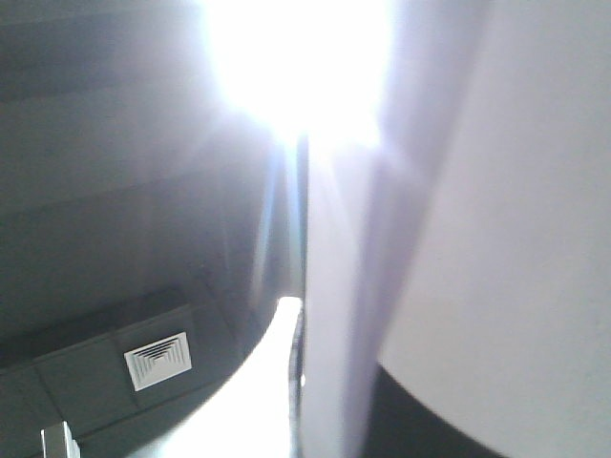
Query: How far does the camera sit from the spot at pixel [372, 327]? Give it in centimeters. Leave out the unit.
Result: 25.3
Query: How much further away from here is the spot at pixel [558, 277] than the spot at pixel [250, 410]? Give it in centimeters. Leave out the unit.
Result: 11.8
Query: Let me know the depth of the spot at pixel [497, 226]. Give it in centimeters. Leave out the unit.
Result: 16.4
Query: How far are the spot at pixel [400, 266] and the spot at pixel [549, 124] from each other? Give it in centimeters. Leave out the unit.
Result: 11.0
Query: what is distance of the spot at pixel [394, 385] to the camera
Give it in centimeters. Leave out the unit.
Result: 8.4
